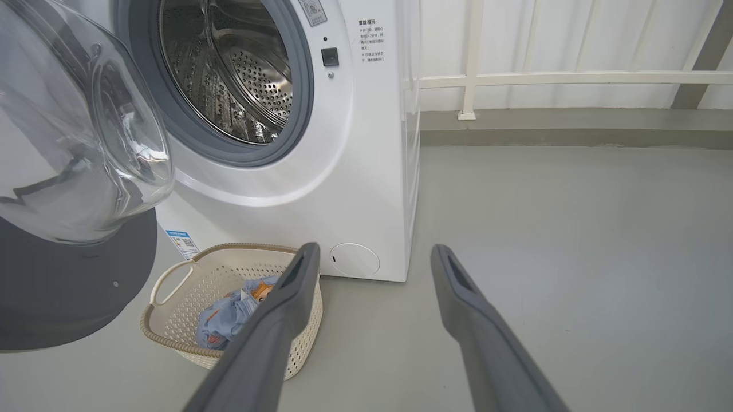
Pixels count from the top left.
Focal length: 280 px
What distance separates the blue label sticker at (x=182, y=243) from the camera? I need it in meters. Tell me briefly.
The blue label sticker at (x=182, y=243) sits 0.688m from the camera.
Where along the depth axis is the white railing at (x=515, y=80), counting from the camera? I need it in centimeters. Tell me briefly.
In this image, the depth of the white railing at (x=515, y=80) is roughly 107.6cm.
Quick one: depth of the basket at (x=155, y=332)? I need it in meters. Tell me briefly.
The basket at (x=155, y=332) sits 0.460m from the camera.
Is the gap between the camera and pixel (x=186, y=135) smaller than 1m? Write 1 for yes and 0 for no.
1
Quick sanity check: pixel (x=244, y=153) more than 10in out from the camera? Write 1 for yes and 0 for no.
1
